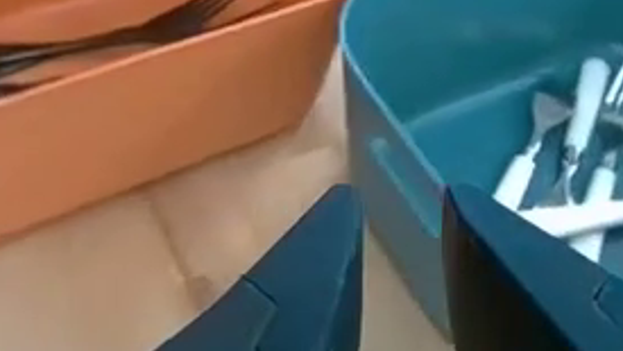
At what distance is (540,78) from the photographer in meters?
0.470

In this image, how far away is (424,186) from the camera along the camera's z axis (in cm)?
29.8

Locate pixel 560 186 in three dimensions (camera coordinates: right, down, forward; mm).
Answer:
(144, 6, 422)

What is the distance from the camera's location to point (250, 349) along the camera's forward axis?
0.064 m

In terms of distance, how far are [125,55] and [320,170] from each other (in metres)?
0.146

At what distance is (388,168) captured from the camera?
336 mm

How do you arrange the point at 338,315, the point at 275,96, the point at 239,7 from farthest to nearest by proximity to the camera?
the point at 239,7 > the point at 275,96 > the point at 338,315

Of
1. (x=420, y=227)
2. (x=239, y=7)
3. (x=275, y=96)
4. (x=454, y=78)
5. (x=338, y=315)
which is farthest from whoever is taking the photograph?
(x=239, y=7)

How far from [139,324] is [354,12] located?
0.600ft

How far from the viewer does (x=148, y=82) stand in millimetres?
323

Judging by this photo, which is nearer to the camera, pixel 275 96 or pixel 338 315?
pixel 338 315

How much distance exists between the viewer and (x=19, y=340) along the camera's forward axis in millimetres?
362

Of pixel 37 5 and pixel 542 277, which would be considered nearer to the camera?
pixel 542 277

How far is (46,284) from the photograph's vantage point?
37.8 centimetres

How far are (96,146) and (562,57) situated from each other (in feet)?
0.986

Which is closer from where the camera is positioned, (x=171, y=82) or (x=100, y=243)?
(x=171, y=82)

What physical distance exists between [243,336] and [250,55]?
0.942 ft

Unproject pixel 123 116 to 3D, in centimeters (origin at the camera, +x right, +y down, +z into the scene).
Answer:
(-8.5, -2.7, 33.8)

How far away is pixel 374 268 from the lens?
0.395m

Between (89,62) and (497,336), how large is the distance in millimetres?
413

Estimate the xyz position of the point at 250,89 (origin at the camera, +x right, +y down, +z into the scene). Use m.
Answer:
(-0.030, -0.044, 0.371)

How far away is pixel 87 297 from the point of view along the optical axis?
0.376 meters

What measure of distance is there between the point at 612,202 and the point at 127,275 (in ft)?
0.871
